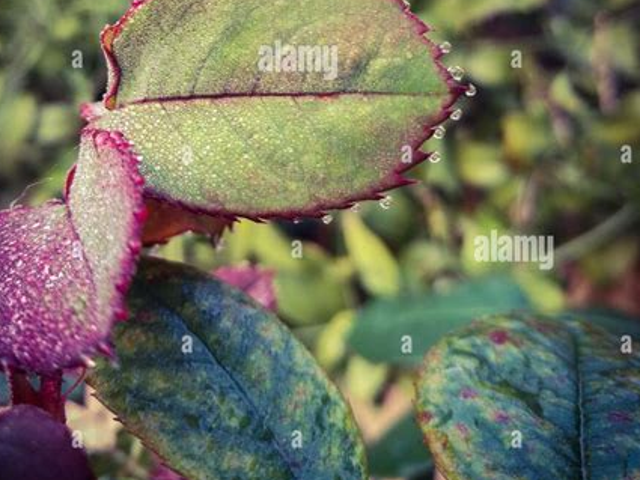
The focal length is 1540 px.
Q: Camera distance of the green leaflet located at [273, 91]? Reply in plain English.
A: The green leaflet located at [273, 91] appears at a camera distance of 17.5 cm.
